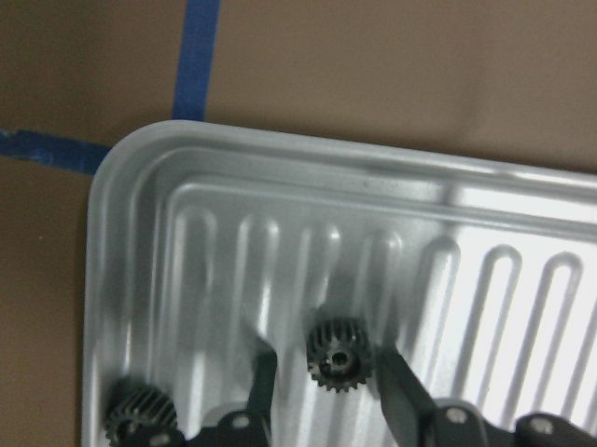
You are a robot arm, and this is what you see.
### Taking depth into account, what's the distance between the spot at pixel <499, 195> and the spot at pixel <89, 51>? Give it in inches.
5.3in.

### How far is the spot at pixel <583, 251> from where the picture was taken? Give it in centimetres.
14.2cm.

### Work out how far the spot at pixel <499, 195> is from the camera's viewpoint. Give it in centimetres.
13.9cm.

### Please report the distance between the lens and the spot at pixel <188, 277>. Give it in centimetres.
14.5cm.

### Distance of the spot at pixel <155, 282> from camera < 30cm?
Yes.

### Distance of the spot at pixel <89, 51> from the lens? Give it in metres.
0.132m.

